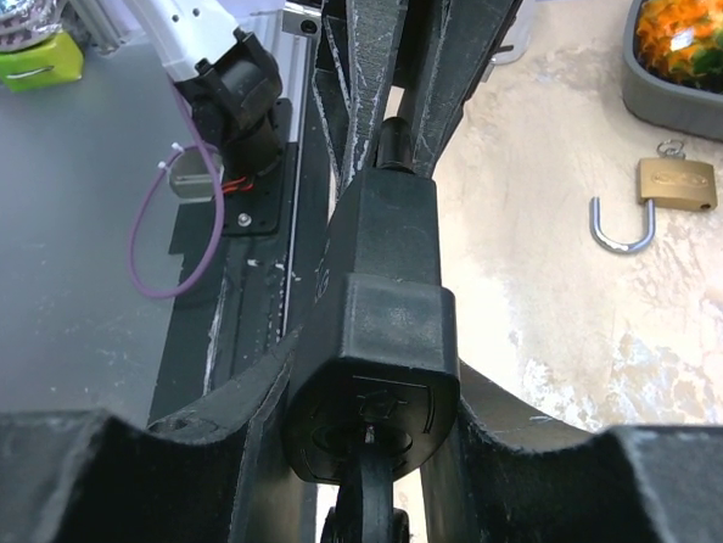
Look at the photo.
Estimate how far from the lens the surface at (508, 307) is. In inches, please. about 16.9 inches
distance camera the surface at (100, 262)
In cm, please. about 50.7 centimeters
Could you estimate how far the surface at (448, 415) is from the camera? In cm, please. about 8.6 centimeters
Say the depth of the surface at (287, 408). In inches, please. about 3.6 inches
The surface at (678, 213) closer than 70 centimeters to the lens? yep
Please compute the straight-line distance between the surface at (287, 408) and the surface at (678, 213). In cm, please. about 48.7 centimeters
